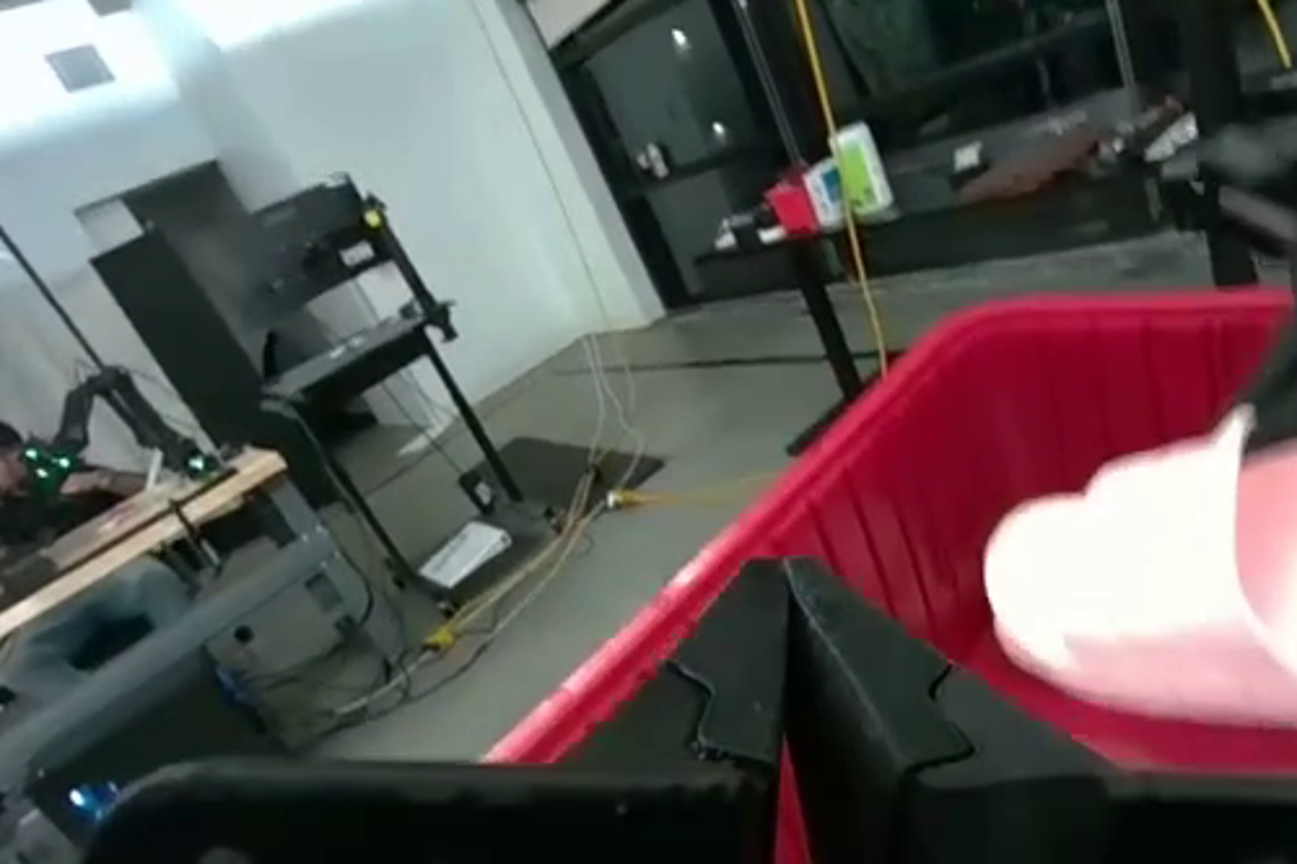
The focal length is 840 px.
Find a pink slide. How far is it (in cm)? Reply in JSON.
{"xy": [1220, 634], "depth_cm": 26.7}
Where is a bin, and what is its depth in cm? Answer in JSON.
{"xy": [1051, 385], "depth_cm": 53.6}
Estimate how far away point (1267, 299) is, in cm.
43.2
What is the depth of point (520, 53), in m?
4.578
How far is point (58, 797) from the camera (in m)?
2.094
